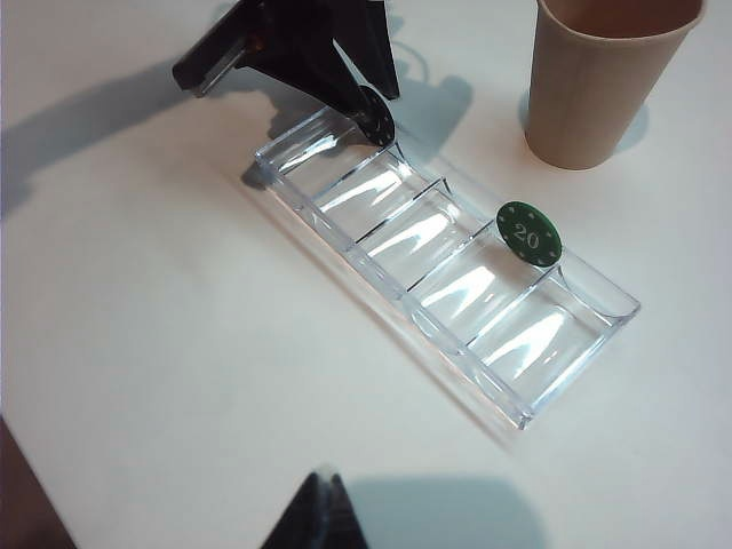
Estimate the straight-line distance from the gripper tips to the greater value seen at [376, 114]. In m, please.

0.245 metres.

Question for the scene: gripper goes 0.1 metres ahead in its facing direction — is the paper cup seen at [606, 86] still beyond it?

Yes.

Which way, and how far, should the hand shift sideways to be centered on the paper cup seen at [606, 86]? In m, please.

Right by 0.118 metres.

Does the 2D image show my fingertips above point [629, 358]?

No.

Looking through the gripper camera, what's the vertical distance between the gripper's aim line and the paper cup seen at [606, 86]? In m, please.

Up by 0.027 metres.

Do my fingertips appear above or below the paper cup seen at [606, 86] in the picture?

Below.

